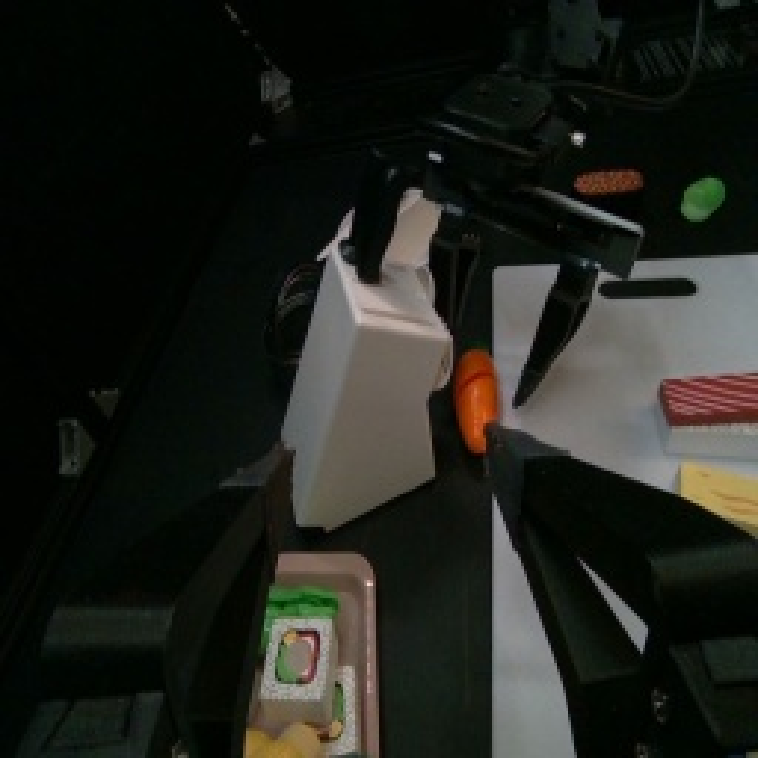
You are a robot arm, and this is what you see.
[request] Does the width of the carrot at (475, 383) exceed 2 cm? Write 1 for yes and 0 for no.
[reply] 1
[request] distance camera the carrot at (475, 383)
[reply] The carrot at (475, 383) sits about 363 mm away.
